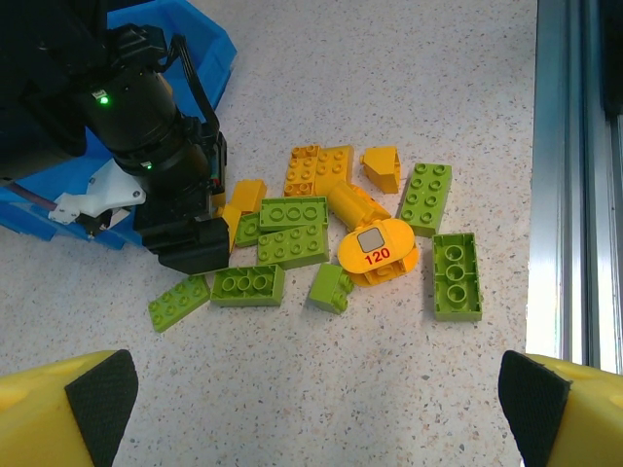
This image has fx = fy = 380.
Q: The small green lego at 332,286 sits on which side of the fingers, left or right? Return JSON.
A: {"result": "right"}
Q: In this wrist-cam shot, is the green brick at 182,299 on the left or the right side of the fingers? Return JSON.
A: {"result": "left"}
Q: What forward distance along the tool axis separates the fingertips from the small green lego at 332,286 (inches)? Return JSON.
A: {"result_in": 7.1}
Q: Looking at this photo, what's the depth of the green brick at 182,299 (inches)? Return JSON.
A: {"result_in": 14.6}
